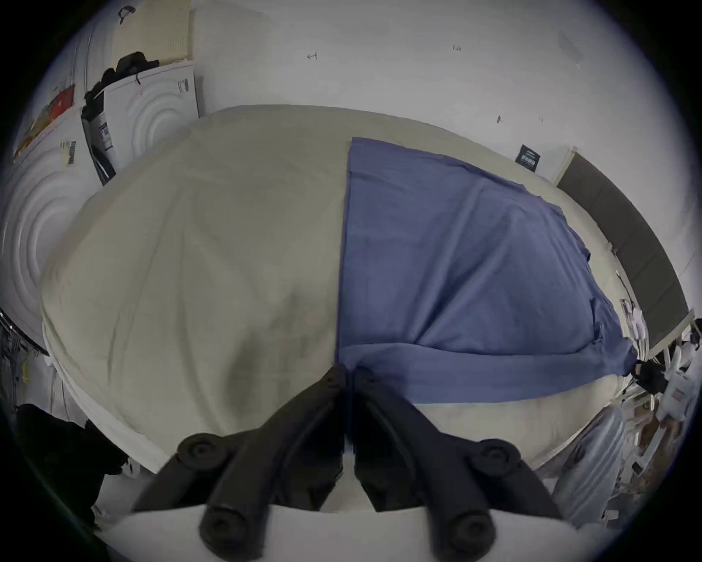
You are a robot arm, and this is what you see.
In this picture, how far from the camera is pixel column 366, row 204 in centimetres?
23.1 cm.
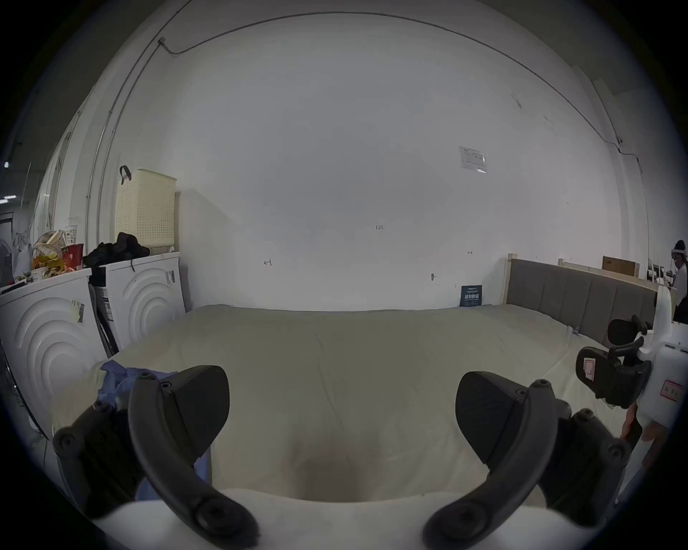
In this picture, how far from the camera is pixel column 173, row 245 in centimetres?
107.4 cm.
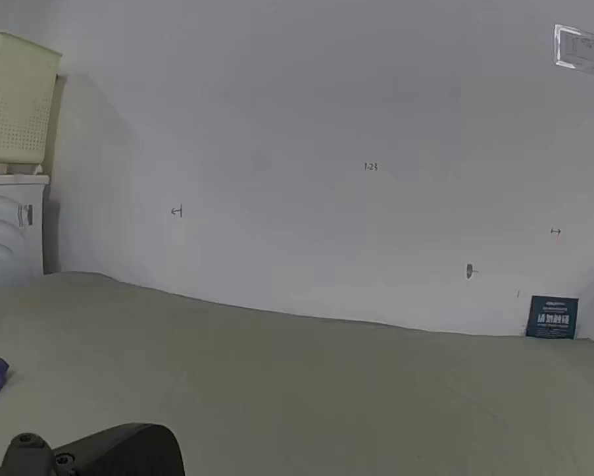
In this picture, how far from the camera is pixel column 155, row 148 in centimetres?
126.9 cm.
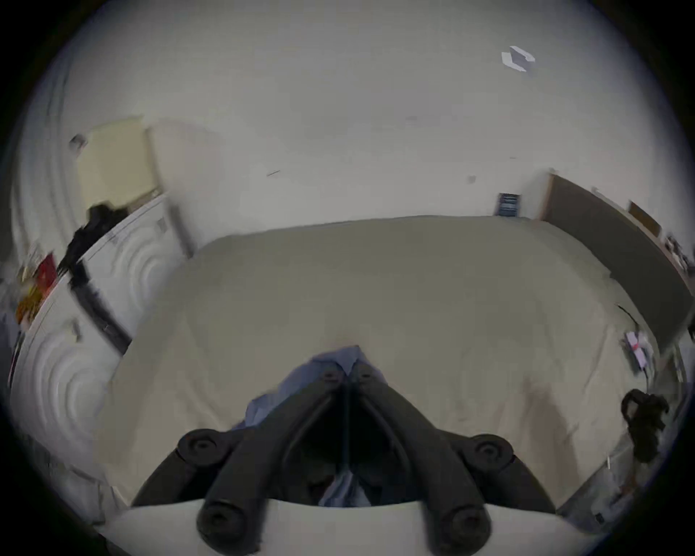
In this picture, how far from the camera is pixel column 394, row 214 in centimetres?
97.5 cm.
